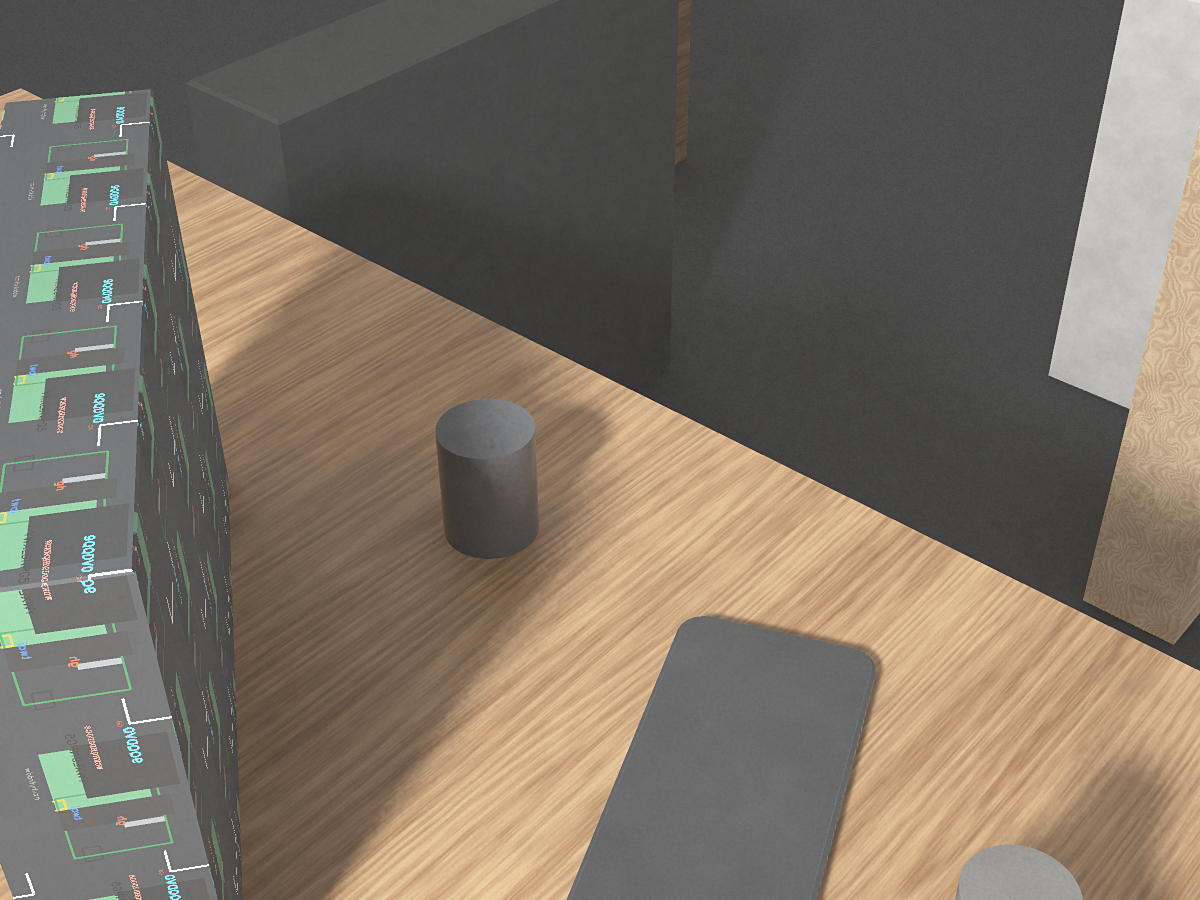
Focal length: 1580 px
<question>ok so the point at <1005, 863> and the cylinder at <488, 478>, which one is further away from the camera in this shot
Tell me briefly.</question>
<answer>The cylinder at <488, 478> is the more distant one.</answer>
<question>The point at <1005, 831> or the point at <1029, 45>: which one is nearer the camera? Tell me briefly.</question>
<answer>It's the point at <1005, 831>.</answer>
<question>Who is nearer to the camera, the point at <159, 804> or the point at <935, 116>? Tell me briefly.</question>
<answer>Pretty sure it's the point at <159, 804>.</answer>
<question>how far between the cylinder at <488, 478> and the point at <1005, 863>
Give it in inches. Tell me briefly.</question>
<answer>11.4 inches or so.</answer>
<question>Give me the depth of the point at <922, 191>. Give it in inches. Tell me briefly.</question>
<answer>It's roughly 110.8 inches from the lens.</answer>
